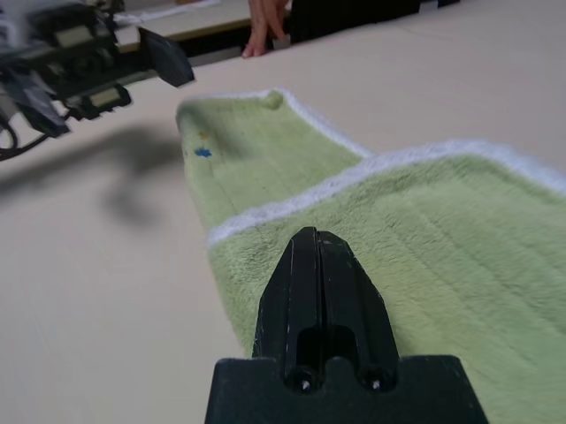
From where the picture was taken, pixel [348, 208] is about 16.0 centimetres away.
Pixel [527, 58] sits 38.5 centimetres from the camera.
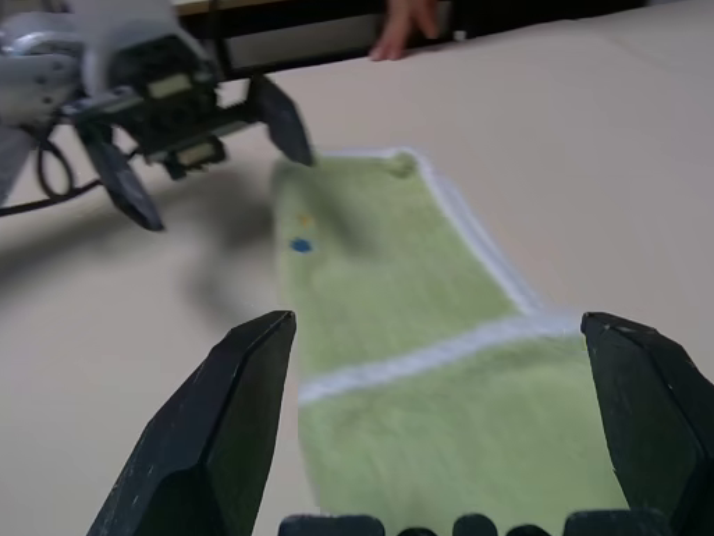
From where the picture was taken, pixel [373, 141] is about 42.9 centimetres away.
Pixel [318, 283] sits 29.1 centimetres from the camera.
